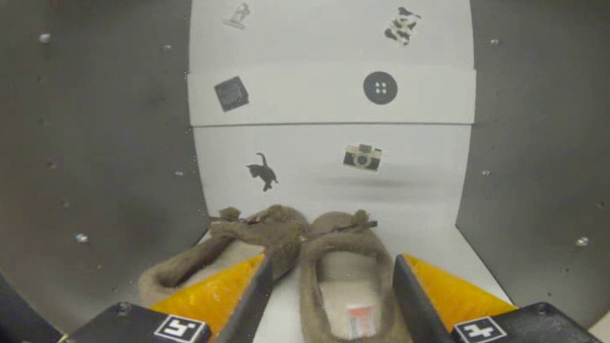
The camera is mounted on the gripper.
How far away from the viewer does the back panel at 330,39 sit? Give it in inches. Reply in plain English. Depth: 10.3 inches.
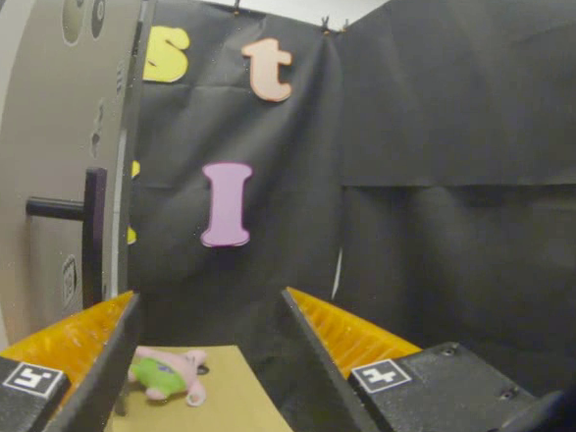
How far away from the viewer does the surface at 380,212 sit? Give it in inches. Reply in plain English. Depth: 39.7 inches.
